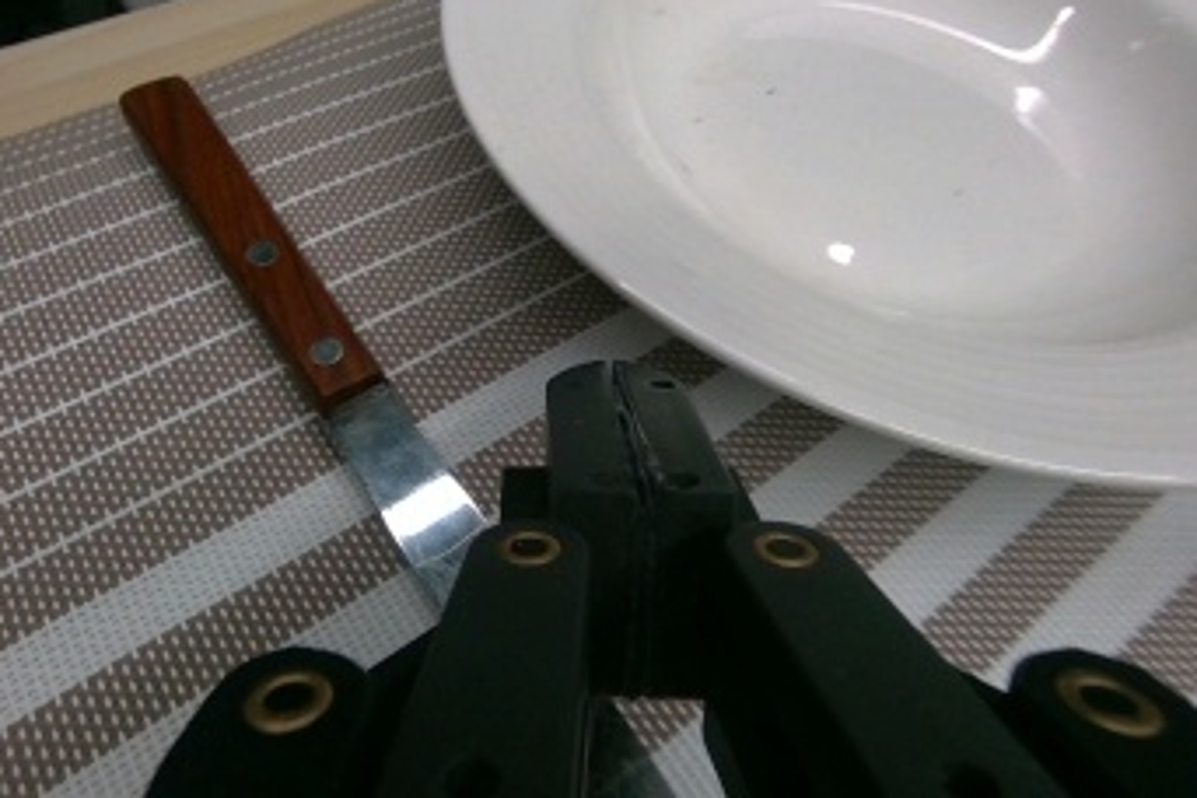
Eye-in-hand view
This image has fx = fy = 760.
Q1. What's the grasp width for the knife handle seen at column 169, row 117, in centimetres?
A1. Just about 1.4 centimetres.

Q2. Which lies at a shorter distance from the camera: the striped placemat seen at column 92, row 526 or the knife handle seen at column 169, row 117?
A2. The striped placemat is nearer.

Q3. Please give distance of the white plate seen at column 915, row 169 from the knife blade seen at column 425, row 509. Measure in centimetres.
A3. Roughly 13.7 centimetres.

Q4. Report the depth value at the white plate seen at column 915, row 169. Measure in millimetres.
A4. Somewhere near 176 millimetres.

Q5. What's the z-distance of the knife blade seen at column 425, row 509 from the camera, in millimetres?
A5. Maybe 127 millimetres.

